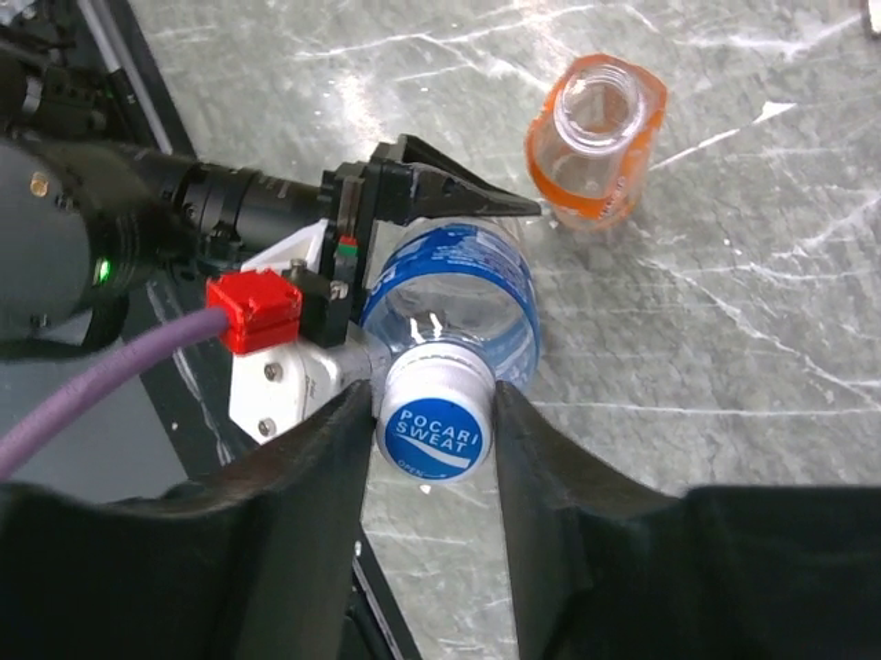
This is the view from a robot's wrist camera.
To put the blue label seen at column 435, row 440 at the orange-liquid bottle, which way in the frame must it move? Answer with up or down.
up
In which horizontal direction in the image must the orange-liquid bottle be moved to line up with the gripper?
left
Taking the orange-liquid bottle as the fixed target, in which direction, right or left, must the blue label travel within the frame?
right
